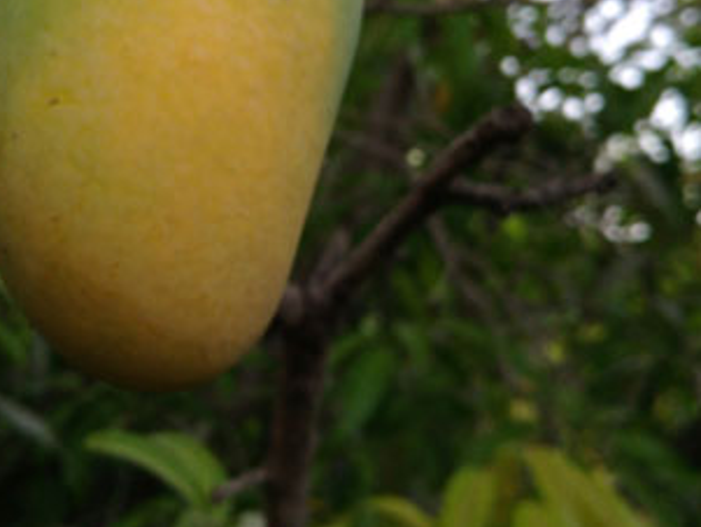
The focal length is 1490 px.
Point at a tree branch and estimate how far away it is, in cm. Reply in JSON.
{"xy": [415, 206], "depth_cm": 36.2}
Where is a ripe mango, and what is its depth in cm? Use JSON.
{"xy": [159, 68], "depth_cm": 30.1}
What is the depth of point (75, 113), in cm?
29.8
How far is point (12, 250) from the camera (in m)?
0.304
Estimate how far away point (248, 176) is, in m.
0.308
